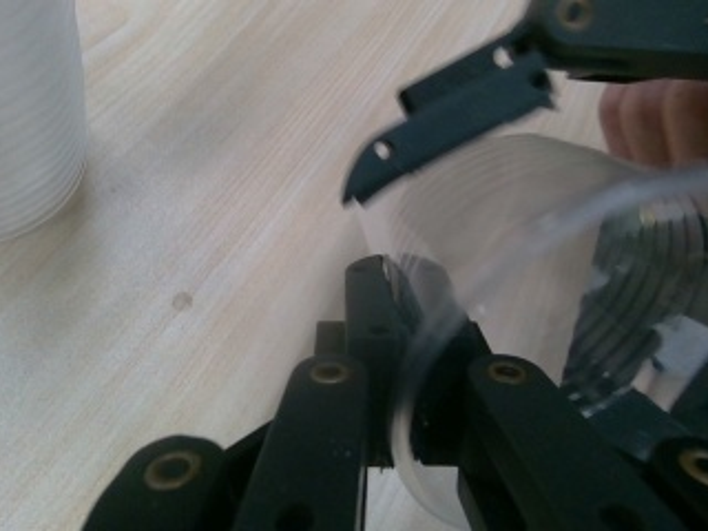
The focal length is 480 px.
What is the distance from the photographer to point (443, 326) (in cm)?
8.1

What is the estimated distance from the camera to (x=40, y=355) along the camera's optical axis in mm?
134

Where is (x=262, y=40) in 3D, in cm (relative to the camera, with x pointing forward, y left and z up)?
(20.3, 3.9, 9.6)

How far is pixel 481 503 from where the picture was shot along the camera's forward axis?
0.071m

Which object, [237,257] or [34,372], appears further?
[237,257]

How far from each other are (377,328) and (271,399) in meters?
0.087

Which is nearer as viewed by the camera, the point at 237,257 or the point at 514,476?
the point at 514,476

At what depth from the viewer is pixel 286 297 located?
0.563 feet

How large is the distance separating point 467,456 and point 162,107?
0.158 m

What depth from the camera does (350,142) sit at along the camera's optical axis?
206mm

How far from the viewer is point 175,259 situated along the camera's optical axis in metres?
0.159

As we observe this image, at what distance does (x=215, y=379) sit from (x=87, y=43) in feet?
0.422

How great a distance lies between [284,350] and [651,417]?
114mm

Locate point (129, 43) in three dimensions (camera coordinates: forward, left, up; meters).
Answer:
(0.176, 0.084, 0.083)

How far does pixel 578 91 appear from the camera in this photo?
0.293 m

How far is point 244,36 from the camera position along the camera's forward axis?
20.0 centimetres

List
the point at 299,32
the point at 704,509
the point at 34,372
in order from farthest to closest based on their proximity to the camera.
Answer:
the point at 299,32 → the point at 34,372 → the point at 704,509

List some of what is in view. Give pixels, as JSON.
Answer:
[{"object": "clear plastic cup", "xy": [560, 288]}]
